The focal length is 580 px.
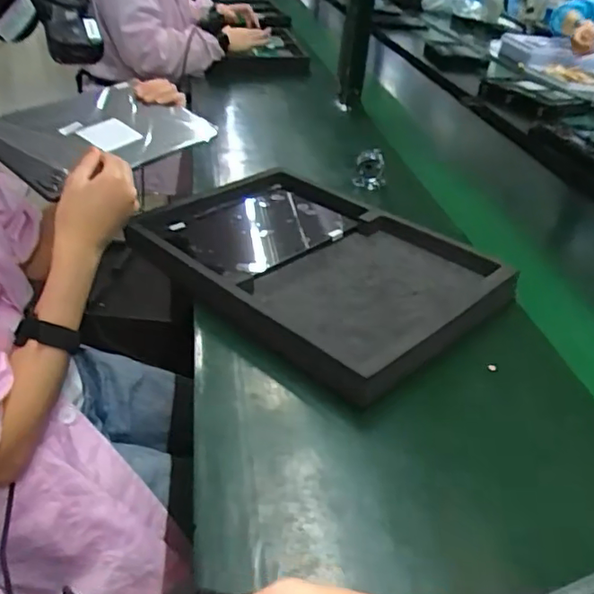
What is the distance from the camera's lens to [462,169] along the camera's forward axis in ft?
3.797

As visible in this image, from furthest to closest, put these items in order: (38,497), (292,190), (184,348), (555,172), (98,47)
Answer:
(555,172), (184,348), (292,190), (38,497), (98,47)

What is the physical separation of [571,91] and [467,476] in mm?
1440

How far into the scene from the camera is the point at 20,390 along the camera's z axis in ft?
1.815

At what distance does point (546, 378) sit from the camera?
59.3cm

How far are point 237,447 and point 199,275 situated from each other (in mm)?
231

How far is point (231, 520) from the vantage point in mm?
452

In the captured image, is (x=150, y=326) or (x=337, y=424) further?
(x=150, y=326)

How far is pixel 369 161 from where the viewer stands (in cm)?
94.1

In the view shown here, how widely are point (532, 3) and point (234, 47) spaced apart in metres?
1.647

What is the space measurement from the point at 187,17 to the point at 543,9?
1.719 m

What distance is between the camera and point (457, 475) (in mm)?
517

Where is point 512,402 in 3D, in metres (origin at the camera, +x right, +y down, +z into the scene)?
(0.215, 0.105, 0.576)

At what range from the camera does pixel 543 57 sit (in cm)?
178.6

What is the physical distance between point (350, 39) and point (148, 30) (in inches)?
18.19

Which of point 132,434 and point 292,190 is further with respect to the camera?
point 292,190

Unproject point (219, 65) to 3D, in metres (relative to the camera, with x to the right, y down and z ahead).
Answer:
(-0.189, -0.564, 1.405)

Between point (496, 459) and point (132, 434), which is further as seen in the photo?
point (132, 434)

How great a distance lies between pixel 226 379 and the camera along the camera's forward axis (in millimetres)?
575

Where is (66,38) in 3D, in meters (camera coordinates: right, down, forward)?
(-0.195, -0.220, 0.491)

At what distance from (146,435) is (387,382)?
38.6 cm

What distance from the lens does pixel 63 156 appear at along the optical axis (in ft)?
2.088

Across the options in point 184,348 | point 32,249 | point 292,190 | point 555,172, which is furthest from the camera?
point 555,172
